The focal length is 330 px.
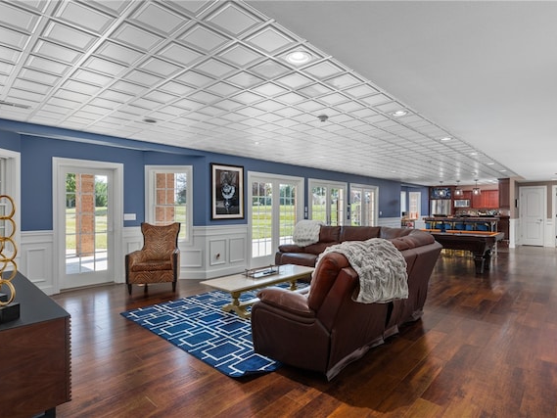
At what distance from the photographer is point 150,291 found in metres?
5.01

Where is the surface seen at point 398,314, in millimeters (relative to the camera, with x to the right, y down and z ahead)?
(1172, 1028, 3148)

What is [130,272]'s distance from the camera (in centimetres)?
473

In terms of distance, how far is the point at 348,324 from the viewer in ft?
7.87

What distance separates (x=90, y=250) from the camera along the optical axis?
5328 mm

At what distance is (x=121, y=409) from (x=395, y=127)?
403cm

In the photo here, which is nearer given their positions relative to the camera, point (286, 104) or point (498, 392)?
point (498, 392)

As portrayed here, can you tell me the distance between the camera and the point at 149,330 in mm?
3396

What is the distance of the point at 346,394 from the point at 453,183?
13.8 metres

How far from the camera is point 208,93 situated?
3050mm

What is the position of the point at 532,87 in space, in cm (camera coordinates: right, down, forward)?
(210, -101, 267)

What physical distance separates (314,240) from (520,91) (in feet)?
13.0

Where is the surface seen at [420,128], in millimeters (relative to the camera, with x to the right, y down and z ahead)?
(1850, -1046, 4213)

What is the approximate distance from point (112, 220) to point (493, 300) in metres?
5.96

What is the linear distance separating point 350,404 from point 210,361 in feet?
3.89

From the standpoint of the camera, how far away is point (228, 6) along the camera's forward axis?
1.72 meters

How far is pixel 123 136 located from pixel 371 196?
8.33 metres

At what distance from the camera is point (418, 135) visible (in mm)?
4605

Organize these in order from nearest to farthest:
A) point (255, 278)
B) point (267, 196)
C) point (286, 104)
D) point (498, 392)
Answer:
1. point (498, 392)
2. point (286, 104)
3. point (255, 278)
4. point (267, 196)

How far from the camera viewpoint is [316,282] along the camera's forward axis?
2307 millimetres

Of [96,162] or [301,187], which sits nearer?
[96,162]

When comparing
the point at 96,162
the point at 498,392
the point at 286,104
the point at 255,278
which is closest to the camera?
the point at 498,392
